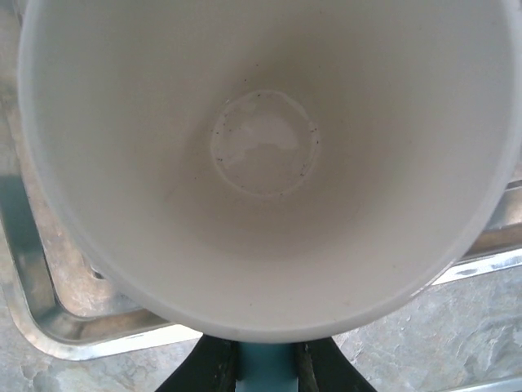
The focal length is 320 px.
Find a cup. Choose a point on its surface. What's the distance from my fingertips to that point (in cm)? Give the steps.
Where the fingertips would meet: pixel (264, 307), depth ≈ 9.6 cm
Cup: pixel (261, 147), depth ≈ 14.2 cm
Forward = object depth − fingertip depth = 14.2 − 9.6 = 4.6 cm
Right of the fingertips ≈ -0.1 cm
Down from the fingertips ≈ -5.5 cm
Distance = √(forward² + right² + down²) = √(4.6² + (-0.1)² + (-5.5)²) = 7.2 cm
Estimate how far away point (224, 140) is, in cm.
14.2
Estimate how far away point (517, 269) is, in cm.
18.7
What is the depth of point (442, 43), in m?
0.069
